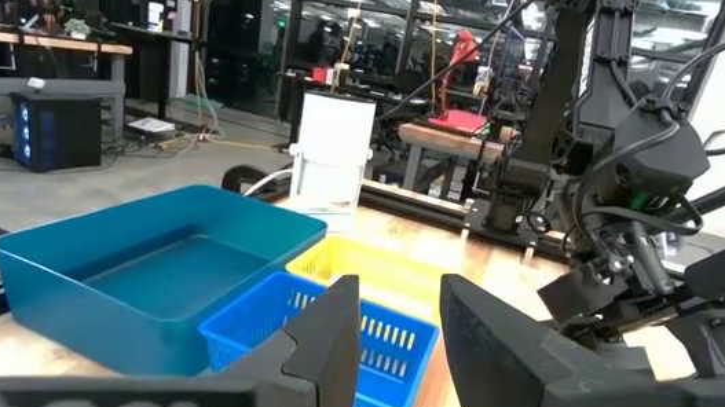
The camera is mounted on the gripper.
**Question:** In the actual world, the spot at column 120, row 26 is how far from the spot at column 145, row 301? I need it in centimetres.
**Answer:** 359

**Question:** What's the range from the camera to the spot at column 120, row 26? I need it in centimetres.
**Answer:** 331

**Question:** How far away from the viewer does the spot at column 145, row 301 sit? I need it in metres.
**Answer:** 0.41

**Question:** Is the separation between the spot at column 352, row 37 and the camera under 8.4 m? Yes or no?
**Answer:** yes

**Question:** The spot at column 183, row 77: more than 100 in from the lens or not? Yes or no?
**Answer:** yes

